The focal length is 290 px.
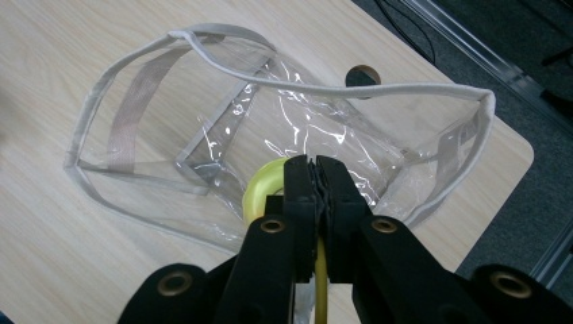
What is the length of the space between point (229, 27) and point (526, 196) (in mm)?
1206

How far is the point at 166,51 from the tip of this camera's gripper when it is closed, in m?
0.21

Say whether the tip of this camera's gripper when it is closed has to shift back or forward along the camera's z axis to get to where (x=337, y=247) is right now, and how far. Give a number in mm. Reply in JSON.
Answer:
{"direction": "back", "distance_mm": 32}

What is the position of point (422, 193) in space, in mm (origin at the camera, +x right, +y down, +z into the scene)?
(180, 43, 388)

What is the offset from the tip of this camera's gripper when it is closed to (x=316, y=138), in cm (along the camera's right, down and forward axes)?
(3.2, -3.7, 27.8)

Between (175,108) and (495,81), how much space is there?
1.17 m

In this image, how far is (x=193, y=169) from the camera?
379 mm

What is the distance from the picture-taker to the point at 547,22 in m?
1.10

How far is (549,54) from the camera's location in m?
1.09

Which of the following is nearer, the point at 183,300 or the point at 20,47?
the point at 183,300

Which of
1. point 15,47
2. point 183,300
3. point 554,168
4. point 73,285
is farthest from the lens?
point 554,168

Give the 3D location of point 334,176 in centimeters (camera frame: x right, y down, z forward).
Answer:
(1.6, 0.5, 9.5)

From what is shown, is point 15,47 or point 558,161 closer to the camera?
point 15,47

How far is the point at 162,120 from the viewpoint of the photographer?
38.4cm

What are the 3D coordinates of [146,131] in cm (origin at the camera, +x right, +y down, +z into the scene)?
(-18.2, -3.9, 38.3)

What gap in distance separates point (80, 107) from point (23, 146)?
0.283 feet

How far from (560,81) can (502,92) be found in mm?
223

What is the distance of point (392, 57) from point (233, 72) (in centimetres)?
28.4

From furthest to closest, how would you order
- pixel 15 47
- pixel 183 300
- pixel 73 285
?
pixel 15 47 > pixel 73 285 > pixel 183 300

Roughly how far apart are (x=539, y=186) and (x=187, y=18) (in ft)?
4.09

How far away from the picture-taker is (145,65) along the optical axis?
27.4 cm

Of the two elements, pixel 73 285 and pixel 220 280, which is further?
pixel 73 285

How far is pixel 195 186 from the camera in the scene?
377 millimetres

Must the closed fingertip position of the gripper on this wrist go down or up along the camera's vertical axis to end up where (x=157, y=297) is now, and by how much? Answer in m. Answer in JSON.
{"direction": "down", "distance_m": 0.018}

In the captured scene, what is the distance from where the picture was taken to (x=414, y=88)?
19.2cm

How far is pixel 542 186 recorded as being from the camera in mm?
1034

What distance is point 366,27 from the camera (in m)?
0.41
